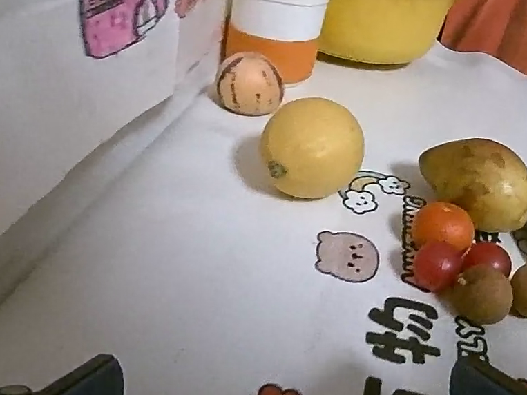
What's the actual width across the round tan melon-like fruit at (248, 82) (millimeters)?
around 47 millimetres
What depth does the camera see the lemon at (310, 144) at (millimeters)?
around 256 millimetres
